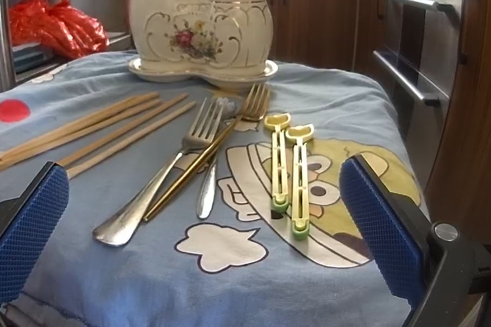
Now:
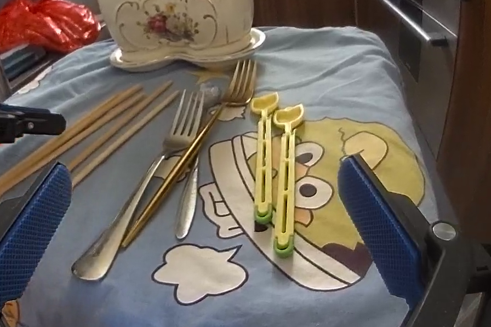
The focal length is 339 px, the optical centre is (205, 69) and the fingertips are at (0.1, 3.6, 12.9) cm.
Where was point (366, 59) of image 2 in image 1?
[369, 98]
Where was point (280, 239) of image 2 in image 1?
[297, 222]
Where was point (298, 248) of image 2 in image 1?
[312, 234]
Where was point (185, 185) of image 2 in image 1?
[204, 176]
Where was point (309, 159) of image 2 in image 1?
[318, 168]
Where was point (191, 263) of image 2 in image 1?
[213, 238]
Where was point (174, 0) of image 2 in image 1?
[204, 18]
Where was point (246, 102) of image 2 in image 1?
[259, 119]
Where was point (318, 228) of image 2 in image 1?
[329, 220]
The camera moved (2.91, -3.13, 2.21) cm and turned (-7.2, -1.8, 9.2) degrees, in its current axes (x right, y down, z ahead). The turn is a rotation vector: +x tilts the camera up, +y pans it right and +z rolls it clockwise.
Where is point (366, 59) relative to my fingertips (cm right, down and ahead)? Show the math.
In image 1: (369, 98)
Lens distortion: noticeable, but triangulation still works here
Corrected for the turn = (369, 98) rotated by (7.2, 1.8, -9.2) degrees = (382, 28)
Parallax in y = 28 − 59 = -31 px
Pixels from centre = 28 − 69 = -41 px
Depth = (focal length × move down − pixels from centre × move ahead) / parallax = (339 × (-3.13) − (-41) × 2.21) / (-31) = (-1061.07 − (-90.61)) / (-31) = -970.46 / (-31) = 31.3 cm
Right of the camera ≈ 16.2 cm
Down from the camera ≈ -1.0 cm
Offset = (right, down, depth) − fingertips = (16.2, -1.0, 31.3) − (0.1, 3.6, 12.9) = (16.1, -4.6, 18.4) cm
Would the fingertips close on that exact spot? no
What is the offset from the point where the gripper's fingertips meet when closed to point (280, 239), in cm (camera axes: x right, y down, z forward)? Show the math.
In image 1: (297, 222)
Lens distortion: noticeable, but triangulation still works here
Corrected for the turn = (297, 222) rotated by (7.2, 1.8, -9.2) degrees = (323, 158)
Parallax in y = 158 − 239 = -81 px
Pixels from centre = 158 − 69 = 89 px
Depth = (focal length × move down − pixels from centre × move ahead) / parallax = (339 × (-3.13) − 89 × 2.21) / (-81) = (-1061.07 − 196.69) / (-81) = -1257.76 / (-81) = 15.5 cm
Right of the camera ≈ 3.9 cm
Down from the camera ≈ 8.6 cm
Offset = (right, down, depth) − fingertips = (3.9, 8.6, 15.5) − (0.1, 3.6, 12.9) = (3.8, 5.0, 2.6) cm
Would the fingertips close on that exact spot? no
